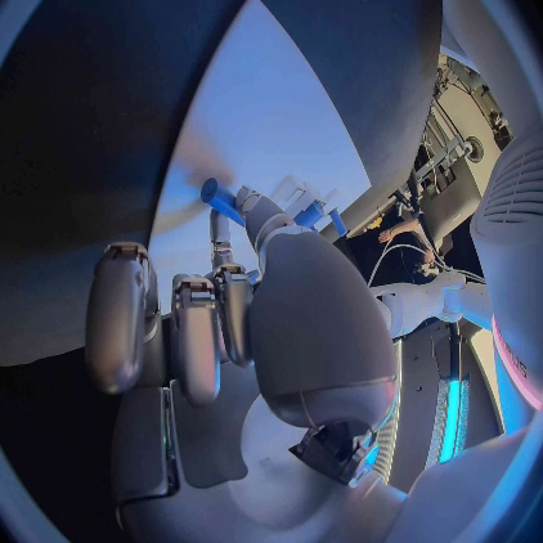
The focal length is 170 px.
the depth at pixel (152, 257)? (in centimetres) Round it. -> 14
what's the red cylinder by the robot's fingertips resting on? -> the cylinder is blue, not red, and it's by a pale surface
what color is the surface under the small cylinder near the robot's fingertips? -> white
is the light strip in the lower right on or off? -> it's on
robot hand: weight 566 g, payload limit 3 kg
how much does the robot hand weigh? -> 566 g
